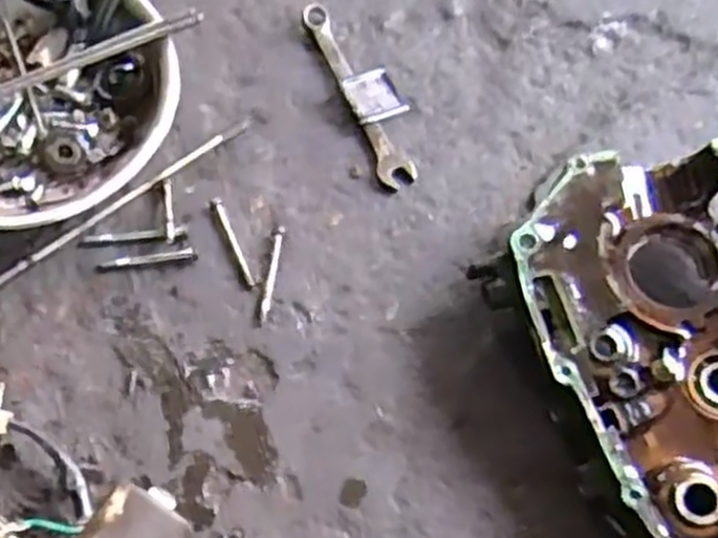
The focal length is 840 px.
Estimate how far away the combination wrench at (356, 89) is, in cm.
59.5
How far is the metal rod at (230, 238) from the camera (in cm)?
55.9
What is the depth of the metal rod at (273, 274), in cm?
54.9
